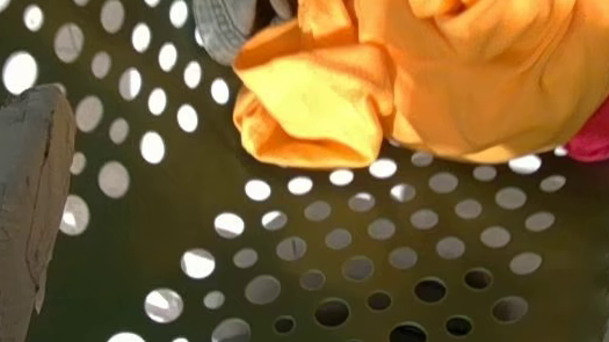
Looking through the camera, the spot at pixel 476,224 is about 16.2 in away.
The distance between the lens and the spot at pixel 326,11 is 15.4 in.
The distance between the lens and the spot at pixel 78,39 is 14.3 in.
